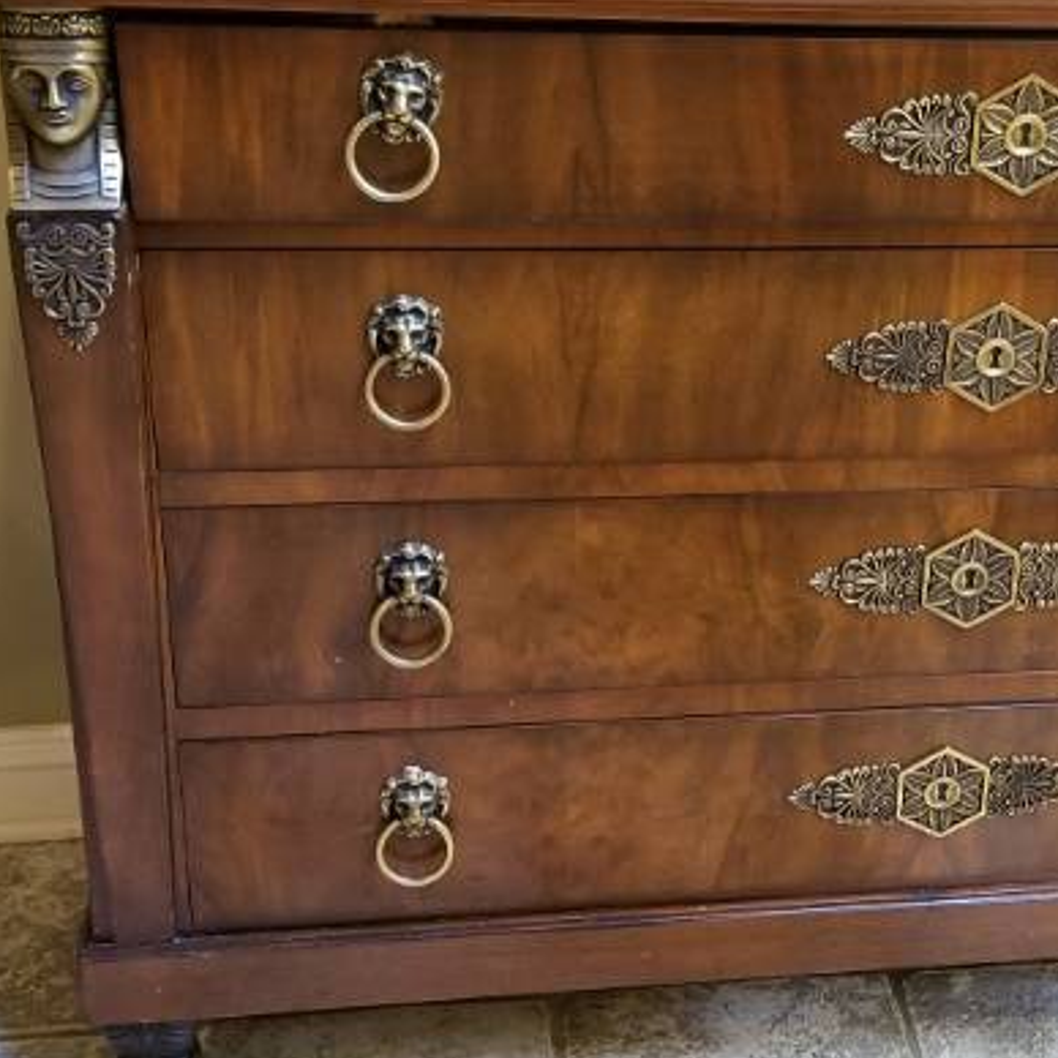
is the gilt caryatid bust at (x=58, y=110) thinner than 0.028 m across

nope

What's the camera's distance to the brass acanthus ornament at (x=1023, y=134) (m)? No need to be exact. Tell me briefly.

Along the camera's viewing axis, the brass acanthus ornament at (x=1023, y=134) is 2.2 m out.

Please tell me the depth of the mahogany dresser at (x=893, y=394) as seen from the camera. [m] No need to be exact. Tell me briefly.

The depth of the mahogany dresser at (x=893, y=394) is 2.2 m.

